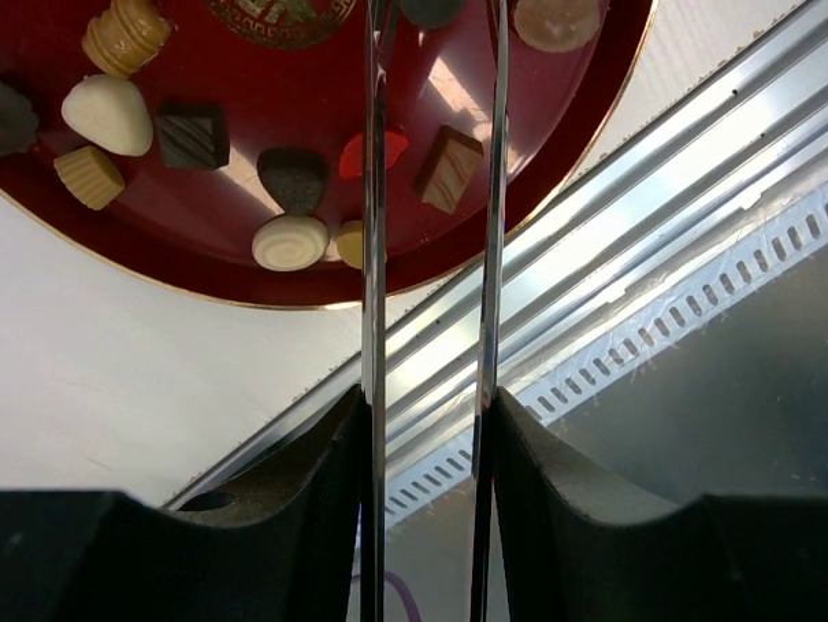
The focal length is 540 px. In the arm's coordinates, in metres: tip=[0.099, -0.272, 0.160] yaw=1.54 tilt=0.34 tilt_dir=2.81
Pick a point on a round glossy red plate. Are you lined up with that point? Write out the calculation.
Round glossy red plate: at (181, 226)
Spot straight below the gripper: (399, 218)
Offset right in the image: about -0.108 m
Offset up in the image: about 0.000 m
Image right, in the arm's axes = (cos(yaw), sin(yaw)) = (cos(1.54), sin(1.54)) = (0.031, 1.000)
Image up, in the arm's axes = (-sin(yaw), cos(yaw)) = (-1.000, 0.031)
Move = offset right * image right + offset up * image up = -0.108 * (0.031, 1.000) + 0.000 * (-1.000, 0.031) = (-0.003, -0.108) m
Goal = tip + move = (0.099, -0.272) + (-0.003, -0.108) = (0.096, -0.380) m
Distance to move = sqrt((-0.003)^2 + (-0.108)^2) = 0.108 m
Lined up (within 0.02 m)? 0.108 >= 0.02, so no
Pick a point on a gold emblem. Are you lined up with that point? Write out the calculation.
Gold emblem: at (275, 23)
Spot straight below the gripper: (399, 218)
Offset right in the image: about -0.049 m
Offset up in the image: about 0.087 m
Image right, in the arm's axes = (cos(yaw), sin(yaw)) = (cos(1.54), sin(1.54)) = (0.031, 1.000)
Image up, in the arm's axes = (-sin(yaw), cos(yaw)) = (-1.000, 0.031)
Move = offset right * image right + offset up * image up = -0.049 * (0.031, 1.000) + 0.087 * (-1.000, 0.031) = (-0.089, -0.046) m
Goal = tip + move = (0.099, -0.272) + (-0.089, -0.046) = (0.010, -0.318) m
Distance to move = sqrt((-0.089)^2 + (-0.046)^2) = 0.100 m
Lined up (within 0.02 m)? 0.100 >= 0.02, so no
